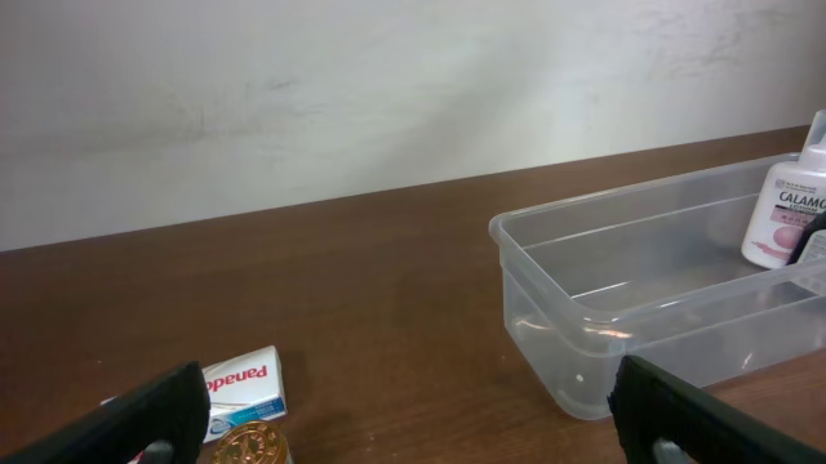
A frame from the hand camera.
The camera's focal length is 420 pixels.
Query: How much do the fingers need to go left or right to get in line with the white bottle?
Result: right: 12.6 inches
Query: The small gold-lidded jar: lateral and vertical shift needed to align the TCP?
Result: left: 3.3 inches and down: 5.0 inches
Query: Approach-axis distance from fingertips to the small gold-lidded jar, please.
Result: roughly 3.1 inches
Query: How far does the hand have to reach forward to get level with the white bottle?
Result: roughly 10.2 inches
